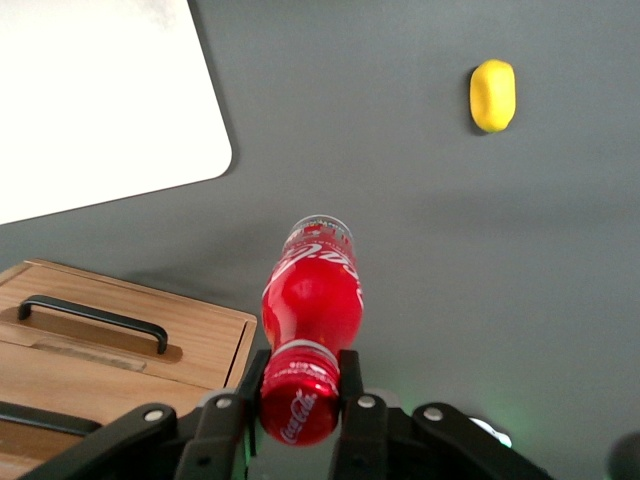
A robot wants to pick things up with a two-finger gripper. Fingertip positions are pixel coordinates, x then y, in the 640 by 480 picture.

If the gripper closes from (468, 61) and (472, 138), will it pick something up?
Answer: No

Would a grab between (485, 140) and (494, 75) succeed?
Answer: No

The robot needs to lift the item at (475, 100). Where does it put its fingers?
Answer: [[465, 124], [518, 67]]

